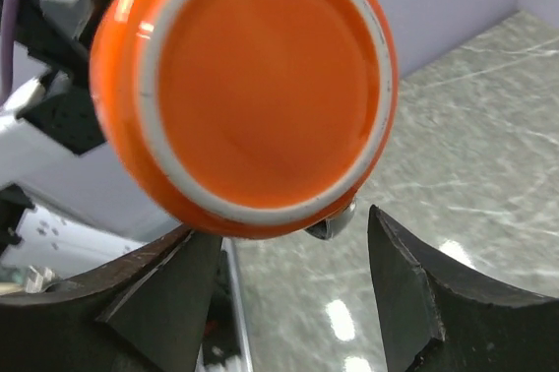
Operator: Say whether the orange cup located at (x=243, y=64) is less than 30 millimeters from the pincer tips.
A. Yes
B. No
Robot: B. No
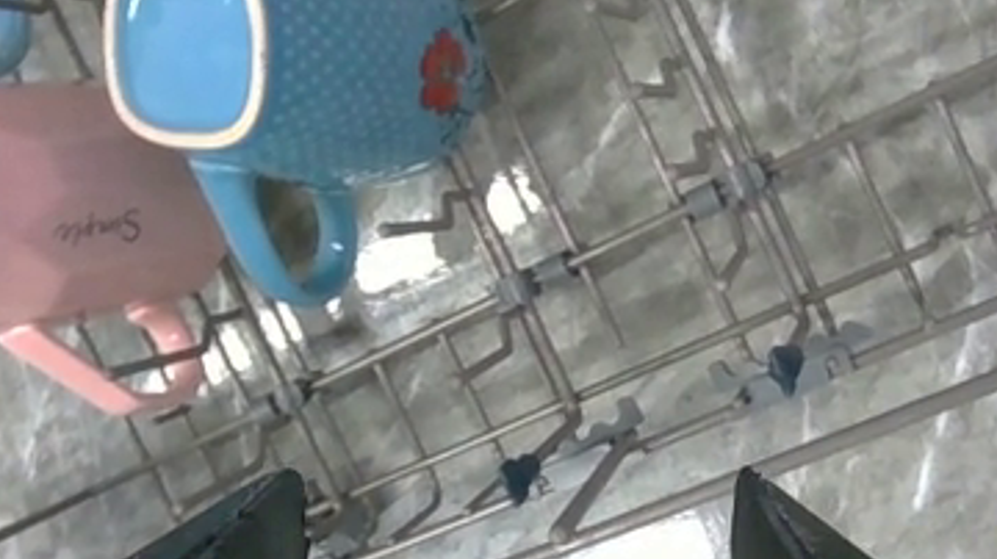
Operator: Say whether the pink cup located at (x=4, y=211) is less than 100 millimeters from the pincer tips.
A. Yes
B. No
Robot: B. No
